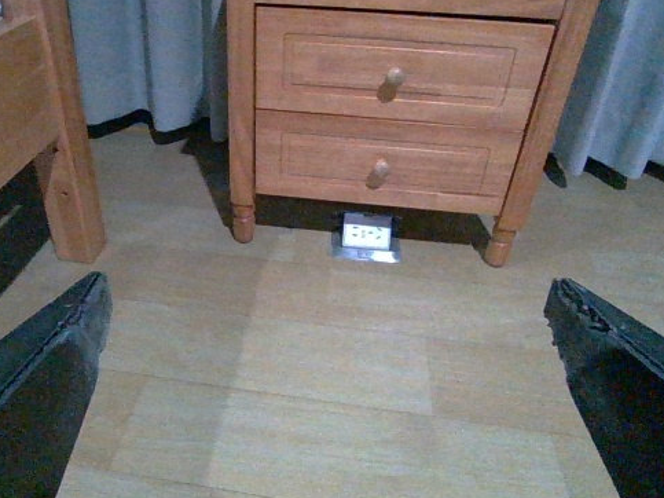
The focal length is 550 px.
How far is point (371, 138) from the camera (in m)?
0.771
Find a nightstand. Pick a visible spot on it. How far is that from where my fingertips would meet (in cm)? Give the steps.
Where the fingertips would meet: at (325, 297), depth: about 10.2 cm
Nightstand: at (404, 48), depth: about 69.7 cm
Forward = object depth - fingertip depth = 69.7 - 10.2 = 59.5 cm
Right of the fingertips: about 15.3 cm
Down from the fingertips: about -19.0 cm
Distance = sqrt(forward^2 + right^2 + down^2) = sqrt(59.5^2 + 15.3^2 + (-19.0)^2) = 64.3 cm
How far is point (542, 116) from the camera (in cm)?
70.8
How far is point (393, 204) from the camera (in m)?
0.826
